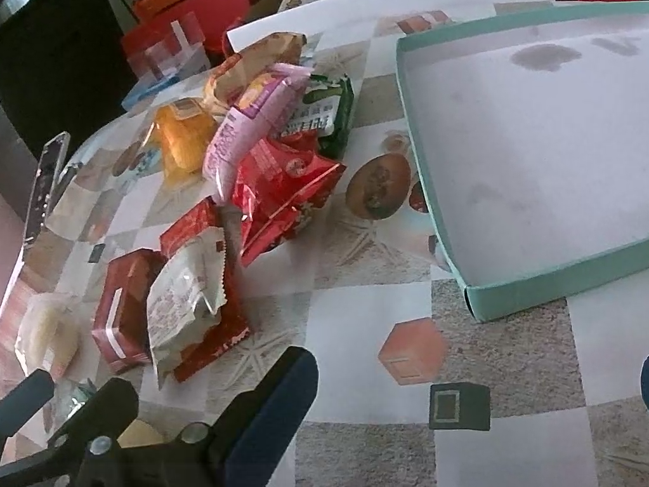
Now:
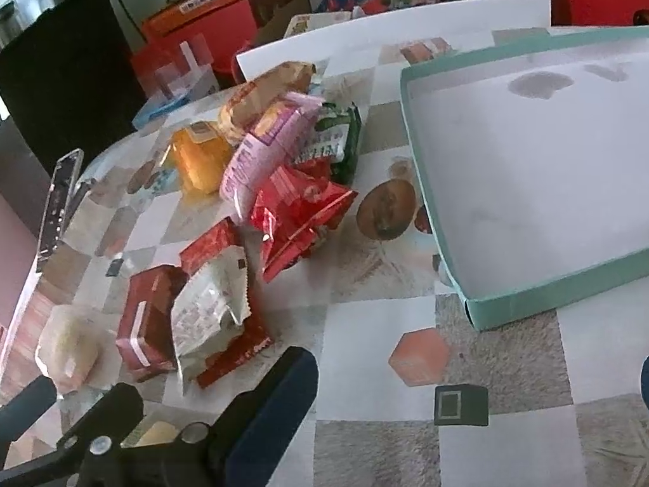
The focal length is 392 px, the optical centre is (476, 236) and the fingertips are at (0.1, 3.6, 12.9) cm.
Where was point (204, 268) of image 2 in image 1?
[180, 251]
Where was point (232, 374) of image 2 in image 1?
[210, 367]
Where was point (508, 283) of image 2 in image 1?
[512, 268]
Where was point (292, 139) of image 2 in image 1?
[278, 111]
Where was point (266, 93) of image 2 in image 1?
[252, 64]
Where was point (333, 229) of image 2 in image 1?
[319, 207]
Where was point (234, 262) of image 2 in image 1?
[212, 245]
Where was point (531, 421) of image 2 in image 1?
[538, 425]
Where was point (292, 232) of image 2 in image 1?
[273, 211]
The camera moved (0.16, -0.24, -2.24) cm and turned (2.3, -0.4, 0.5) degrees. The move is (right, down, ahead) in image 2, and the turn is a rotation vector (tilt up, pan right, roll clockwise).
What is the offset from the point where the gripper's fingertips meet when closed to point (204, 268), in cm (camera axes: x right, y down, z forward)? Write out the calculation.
In image 1: (180, 251)
Lens distortion: too large to triangulate
Depth by eye ≈ 19.2 cm
Right of the camera ≈ -16.2 cm
Down from the camera ≈ 1.9 cm
From the fingertips = (right, down, depth) − fingertips = (-16.2, 1.9, 19.2) − (0.1, 3.6, 12.9) = (-16.3, -1.7, 6.3) cm
Between the fingers? no
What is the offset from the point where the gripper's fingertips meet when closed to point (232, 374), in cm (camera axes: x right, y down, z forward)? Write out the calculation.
In image 1: (210, 367)
Lens distortion: too large to triangulate
Depth by eye ≈ 18.4 cm
Right of the camera ≈ -14.1 cm
Down from the camera ≈ 8.0 cm
From the fingertips = (right, down, depth) − fingertips = (-14.1, 8.0, 18.4) − (0.1, 3.6, 12.9) = (-14.2, 4.4, 5.5) cm
Between the fingers? no
